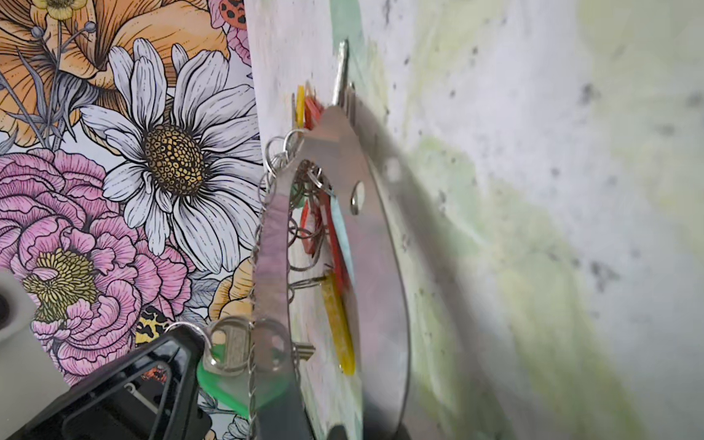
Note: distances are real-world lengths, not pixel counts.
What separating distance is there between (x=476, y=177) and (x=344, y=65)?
0.088 metres

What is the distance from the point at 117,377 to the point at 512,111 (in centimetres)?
19.8

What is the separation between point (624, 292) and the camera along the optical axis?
49 mm

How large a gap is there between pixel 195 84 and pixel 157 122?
0.253ft

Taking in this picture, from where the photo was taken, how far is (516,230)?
0.067 metres

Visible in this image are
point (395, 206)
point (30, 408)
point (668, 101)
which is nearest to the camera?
point (668, 101)

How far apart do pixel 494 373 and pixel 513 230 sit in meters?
0.028

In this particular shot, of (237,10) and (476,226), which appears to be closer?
(476,226)

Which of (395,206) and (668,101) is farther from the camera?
(395,206)

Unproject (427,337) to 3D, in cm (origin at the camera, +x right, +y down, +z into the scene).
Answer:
(2.0, 2.9, 10.8)

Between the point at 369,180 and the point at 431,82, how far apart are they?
3.6 centimetres

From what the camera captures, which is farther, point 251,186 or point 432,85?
point 251,186

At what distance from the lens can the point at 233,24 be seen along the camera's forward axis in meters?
0.645

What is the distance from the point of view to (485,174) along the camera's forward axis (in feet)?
0.241

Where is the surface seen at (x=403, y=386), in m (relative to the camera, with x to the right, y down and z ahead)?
(0.011, 0.033, 0.089)

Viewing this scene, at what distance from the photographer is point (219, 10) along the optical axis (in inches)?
25.20

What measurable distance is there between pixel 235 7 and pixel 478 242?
0.680 metres

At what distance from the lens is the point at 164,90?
0.627 m

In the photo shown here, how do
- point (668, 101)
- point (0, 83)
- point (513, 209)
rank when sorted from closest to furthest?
1. point (668, 101)
2. point (513, 209)
3. point (0, 83)

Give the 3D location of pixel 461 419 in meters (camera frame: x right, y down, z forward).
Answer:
(0.025, 0.043, 0.096)

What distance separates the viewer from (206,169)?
64.5 centimetres

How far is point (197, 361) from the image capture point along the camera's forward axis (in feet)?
0.609

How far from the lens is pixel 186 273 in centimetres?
64.6
